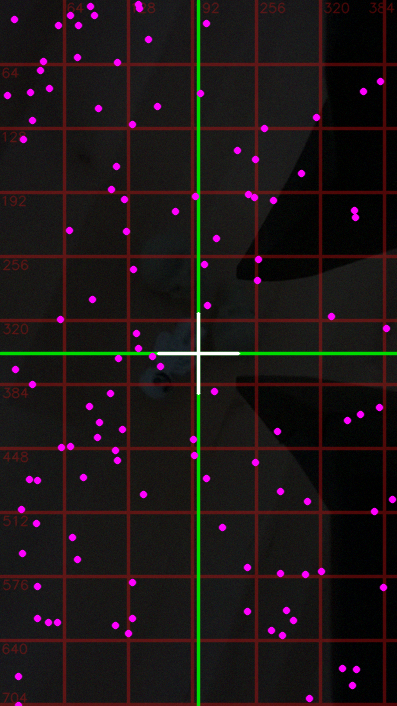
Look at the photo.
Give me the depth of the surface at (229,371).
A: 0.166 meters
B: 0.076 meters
A
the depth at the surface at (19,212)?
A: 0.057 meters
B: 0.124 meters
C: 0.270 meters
B
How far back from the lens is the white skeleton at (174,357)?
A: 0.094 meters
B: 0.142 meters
B
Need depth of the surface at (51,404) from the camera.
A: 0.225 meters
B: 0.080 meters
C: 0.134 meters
C
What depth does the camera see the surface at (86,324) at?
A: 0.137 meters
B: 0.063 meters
A
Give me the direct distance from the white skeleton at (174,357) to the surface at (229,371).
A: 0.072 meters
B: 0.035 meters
B
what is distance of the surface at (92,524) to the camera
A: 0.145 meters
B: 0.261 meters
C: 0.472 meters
A
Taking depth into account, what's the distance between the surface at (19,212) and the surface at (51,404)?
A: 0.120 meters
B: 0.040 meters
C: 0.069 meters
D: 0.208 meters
C
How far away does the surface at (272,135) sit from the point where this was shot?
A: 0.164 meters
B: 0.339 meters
A
